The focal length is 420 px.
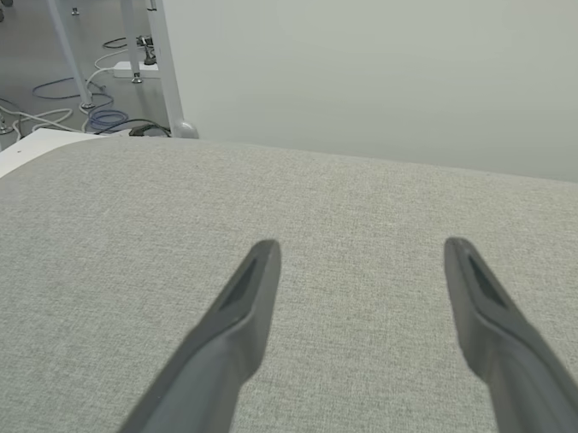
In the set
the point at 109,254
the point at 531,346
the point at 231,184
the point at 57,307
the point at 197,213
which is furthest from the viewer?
the point at 231,184

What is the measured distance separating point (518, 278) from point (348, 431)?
0.521 feet

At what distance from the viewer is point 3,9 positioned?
241.1 cm

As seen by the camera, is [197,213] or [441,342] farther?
[197,213]

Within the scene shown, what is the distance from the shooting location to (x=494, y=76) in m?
0.546

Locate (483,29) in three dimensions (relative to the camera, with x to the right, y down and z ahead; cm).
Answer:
(25.3, -24.6, 51.7)

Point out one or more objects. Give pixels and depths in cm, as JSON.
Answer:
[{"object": "pale wall", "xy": [484, 41], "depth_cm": 52.5}]

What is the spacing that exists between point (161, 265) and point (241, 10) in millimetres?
452

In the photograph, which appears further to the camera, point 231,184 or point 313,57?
point 313,57

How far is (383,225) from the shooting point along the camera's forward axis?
321mm

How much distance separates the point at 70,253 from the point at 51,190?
0.105 meters

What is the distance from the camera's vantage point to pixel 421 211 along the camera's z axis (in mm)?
336

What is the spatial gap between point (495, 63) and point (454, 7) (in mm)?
94

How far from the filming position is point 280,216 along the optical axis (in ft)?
1.094

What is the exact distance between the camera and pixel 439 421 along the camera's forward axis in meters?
0.196

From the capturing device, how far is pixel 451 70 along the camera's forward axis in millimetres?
560

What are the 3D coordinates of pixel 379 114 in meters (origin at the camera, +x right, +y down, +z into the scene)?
(0.139, -0.158, 0.634)

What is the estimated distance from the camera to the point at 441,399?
20.5cm
